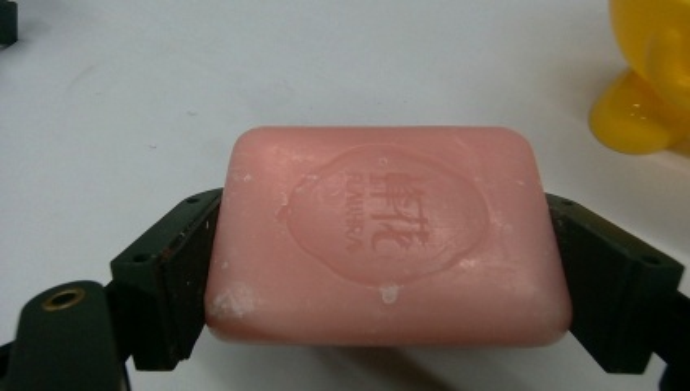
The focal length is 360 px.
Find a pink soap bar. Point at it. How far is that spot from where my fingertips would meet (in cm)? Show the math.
Where the fingertips would meet: pixel (372, 215), depth ≈ 11.2 cm
Pink soap bar: pixel (386, 248), depth ≈ 7.1 cm
Forward = object depth - fingertip depth = 7.1 - 11.2 = -4.1 cm
Right of the fingertips ≈ 0.0 cm
Down from the fingertips ≈ 0.4 cm
Distance = sqrt(forward^2 + right^2 + down^2) = sqrt((-4.1)^2 + 0.0^2 + 0.4^2) = 4.1 cm
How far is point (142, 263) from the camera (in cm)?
6.2
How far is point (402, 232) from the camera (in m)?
0.072
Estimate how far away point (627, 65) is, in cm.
15.4
